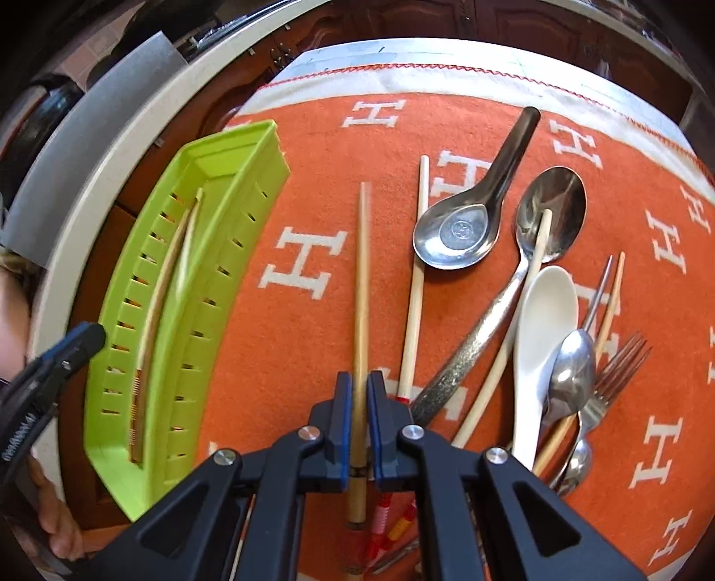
- Find the depth of the point at [417, 472]. No need to be exact. Tell me briefly.
- From the viewpoint of this photo, the point at [417, 472] is 67 mm away.
- Find the depth of the point at [348, 281]. No need to be exact. Tell me briefly.
- From the viewpoint of this photo, the point at [348, 281] is 151 mm away.
- Find the depth of the point at [408, 94]. No need to be exact. Tell me briefly.
- From the viewpoint of this photo, the point at [408, 94] is 191 mm away.
- Find the depth of the point at [173, 110]. No need to be exact. Tell me briefly.
- From the viewpoint of this photo, the point at [173, 110] is 210 mm away.
- Find the depth of the point at [512, 207]. No need to be exact. Tell me briefly.
- From the viewpoint of this photo, the point at [512, 207] is 138 mm away.
- Find the depth of the point at [489, 273]. No need to be exact. Tell me briefly.
- From the viewpoint of this photo, the point at [489, 273] is 132 mm away.
